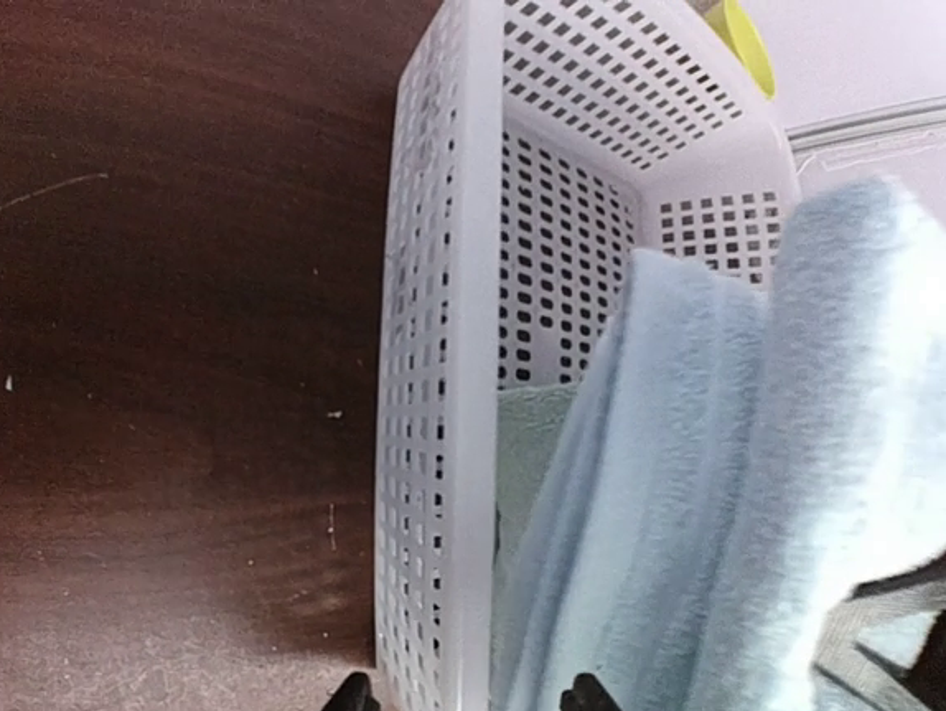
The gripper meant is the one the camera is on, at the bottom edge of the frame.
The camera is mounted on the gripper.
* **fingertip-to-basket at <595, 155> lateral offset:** 6.9 cm right
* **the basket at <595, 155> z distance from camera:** 28.1 cm
